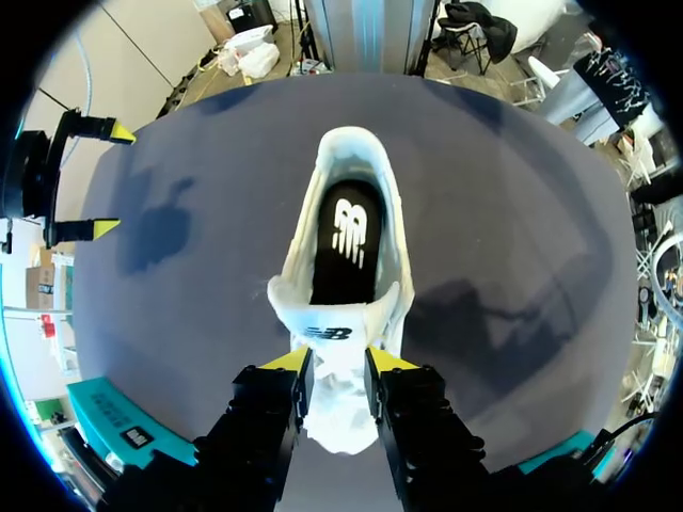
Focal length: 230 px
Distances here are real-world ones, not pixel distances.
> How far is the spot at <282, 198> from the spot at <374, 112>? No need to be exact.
The distance is about 176 millimeters.
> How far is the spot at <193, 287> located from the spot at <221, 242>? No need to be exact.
74 millimeters or so.
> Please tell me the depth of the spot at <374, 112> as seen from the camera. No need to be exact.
262 millimeters or so.
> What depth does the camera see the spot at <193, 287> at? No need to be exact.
Close to 255 millimeters.
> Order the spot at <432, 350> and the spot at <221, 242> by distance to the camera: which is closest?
The spot at <432, 350> is closer to the camera.
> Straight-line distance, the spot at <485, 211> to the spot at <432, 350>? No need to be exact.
It comes to 176 millimeters.
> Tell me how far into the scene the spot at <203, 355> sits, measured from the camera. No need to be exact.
That's 242 millimeters.
